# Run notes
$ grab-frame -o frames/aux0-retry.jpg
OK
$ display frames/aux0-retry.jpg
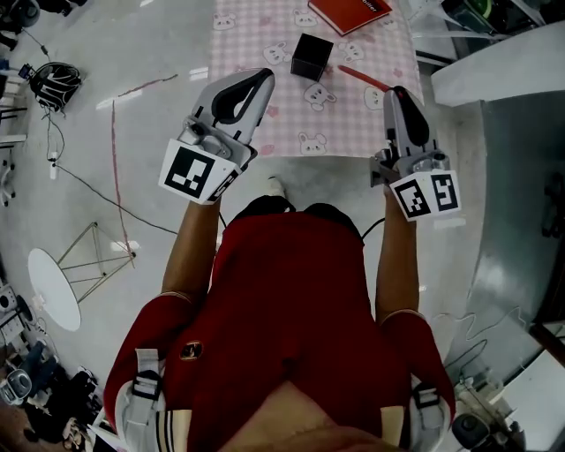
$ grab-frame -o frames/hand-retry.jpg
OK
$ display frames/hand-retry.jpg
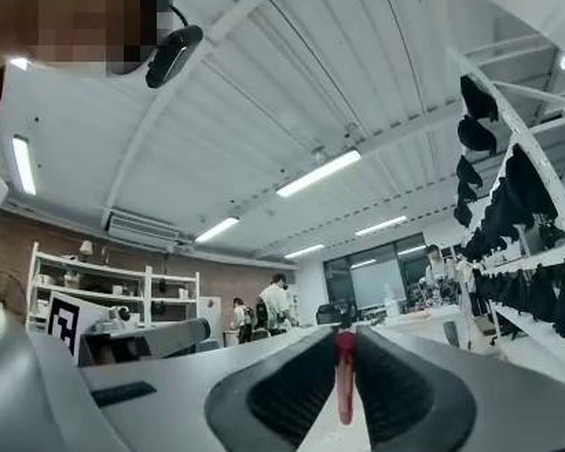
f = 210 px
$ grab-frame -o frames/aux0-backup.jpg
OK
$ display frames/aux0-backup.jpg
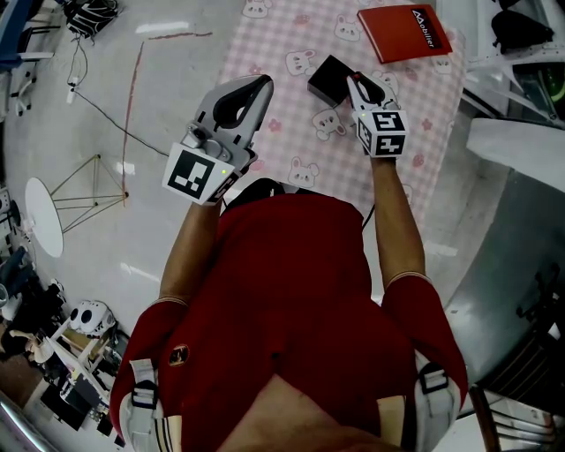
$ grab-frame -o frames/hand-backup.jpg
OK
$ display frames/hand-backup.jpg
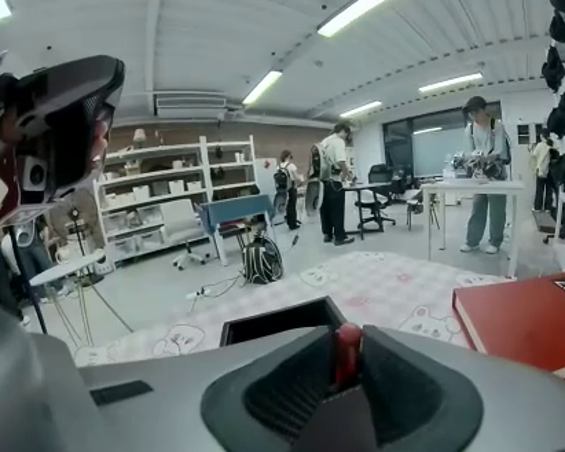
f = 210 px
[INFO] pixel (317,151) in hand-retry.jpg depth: 2.07 m
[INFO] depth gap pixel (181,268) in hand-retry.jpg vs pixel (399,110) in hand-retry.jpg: 2.75 m
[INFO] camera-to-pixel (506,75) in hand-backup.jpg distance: 1.98 m
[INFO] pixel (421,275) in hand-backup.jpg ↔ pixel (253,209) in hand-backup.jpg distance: 2.55 m
